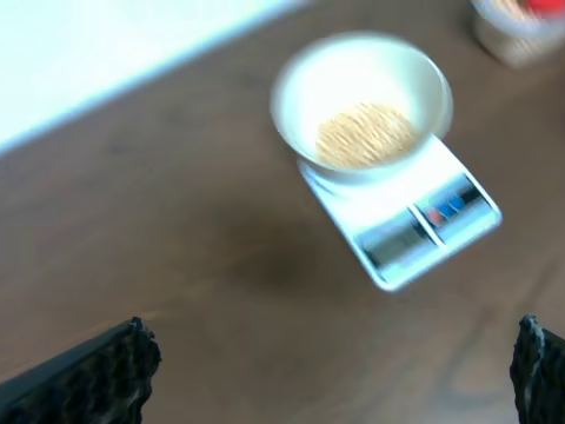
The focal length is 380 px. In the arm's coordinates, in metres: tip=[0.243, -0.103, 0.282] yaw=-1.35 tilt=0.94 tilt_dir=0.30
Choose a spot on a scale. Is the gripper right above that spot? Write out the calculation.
Scale: at (409, 218)
Where the gripper would land: (368, 393)
Gap right in the picture ≈ 0.047 m
Gap up in the picture ≈ 0.166 m
Picture right, in the arm's axes = (cos(yaw), sin(yaw)) = (cos(-1.35), sin(-1.35)) = (0.219, -0.976)
Picture up, in the arm's axes = (-sin(yaw), cos(yaw)) = (0.976, 0.219)
Move = gap right × picture right + gap up × picture up = 0.047 × (0.219, -0.976) + 0.166 × (0.976, 0.219) = (0.172, -0.010) m
New position = tip + move = (0.243, -0.103) + (0.172, -0.010) = (0.415, -0.113) m
Length of the move = √(0.172² + (-0.010)²) = 0.172 m
Lined up (within 0.02 m)? 0.172 ≥ 0.02, so no
